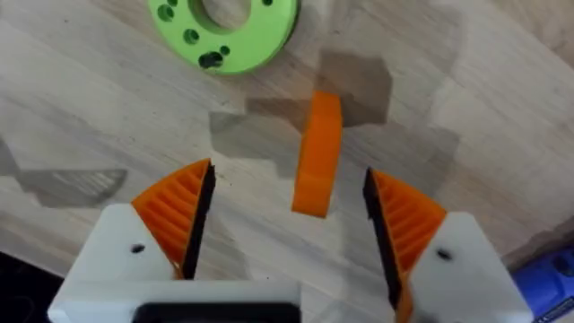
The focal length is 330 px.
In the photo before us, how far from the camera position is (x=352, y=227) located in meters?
0.298

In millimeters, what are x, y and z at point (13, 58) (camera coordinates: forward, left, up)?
(244, 206, 73)

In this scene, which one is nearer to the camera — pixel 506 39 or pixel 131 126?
pixel 506 39

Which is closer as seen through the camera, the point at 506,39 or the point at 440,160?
the point at 506,39

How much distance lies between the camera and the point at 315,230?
0.994 feet

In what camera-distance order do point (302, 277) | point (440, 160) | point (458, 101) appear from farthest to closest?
1. point (302, 277)
2. point (440, 160)
3. point (458, 101)

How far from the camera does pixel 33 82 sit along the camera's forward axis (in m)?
0.252

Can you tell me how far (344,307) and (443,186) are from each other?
0.576 feet

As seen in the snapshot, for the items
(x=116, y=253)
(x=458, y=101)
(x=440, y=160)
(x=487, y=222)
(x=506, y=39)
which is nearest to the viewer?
(x=116, y=253)

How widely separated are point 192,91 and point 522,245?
0.312 m

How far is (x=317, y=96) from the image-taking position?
22.8cm

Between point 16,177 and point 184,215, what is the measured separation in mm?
236

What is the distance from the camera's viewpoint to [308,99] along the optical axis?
9.49 inches

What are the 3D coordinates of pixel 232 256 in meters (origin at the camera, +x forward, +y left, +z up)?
(0.329, 0.058, -0.100)

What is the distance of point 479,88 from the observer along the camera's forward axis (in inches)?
8.97

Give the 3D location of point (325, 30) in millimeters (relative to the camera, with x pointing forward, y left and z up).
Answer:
(217, -23, 83)

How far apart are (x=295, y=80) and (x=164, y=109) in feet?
0.343

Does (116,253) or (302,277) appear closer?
(116,253)

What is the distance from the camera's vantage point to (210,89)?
243 millimetres

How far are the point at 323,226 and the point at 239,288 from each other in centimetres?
19.4

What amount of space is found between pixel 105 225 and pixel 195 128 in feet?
0.392

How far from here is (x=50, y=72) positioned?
0.809 feet

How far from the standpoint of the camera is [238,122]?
0.837 feet
